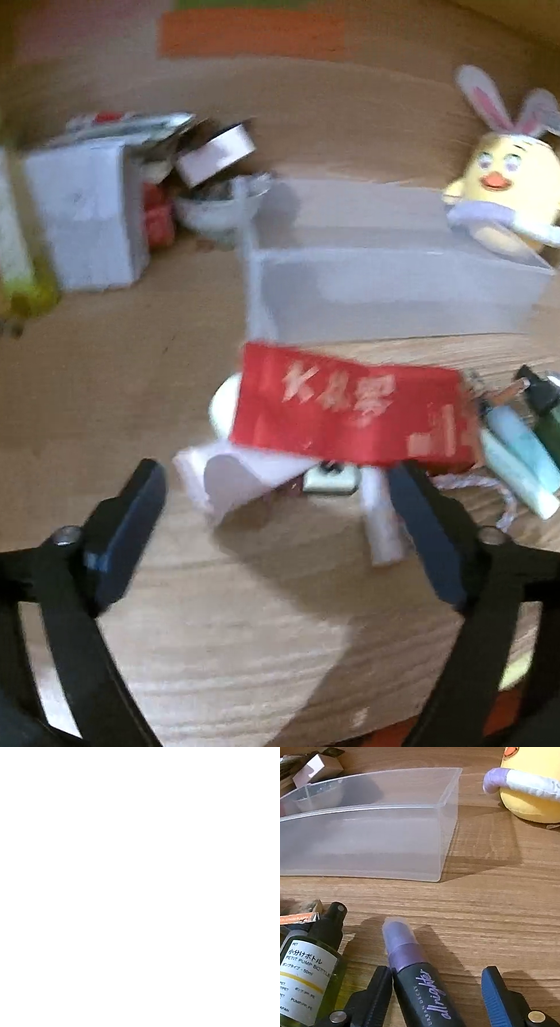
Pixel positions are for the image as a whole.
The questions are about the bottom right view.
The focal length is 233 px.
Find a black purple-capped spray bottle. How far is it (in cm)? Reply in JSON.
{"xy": [423, 985], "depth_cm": 10.1}
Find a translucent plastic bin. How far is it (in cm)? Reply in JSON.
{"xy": [349, 835], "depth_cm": 18.0}
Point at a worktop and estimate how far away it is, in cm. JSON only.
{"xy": [514, 910], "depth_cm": 17.5}
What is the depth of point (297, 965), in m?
0.100
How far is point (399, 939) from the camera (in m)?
0.132
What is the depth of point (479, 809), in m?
0.329
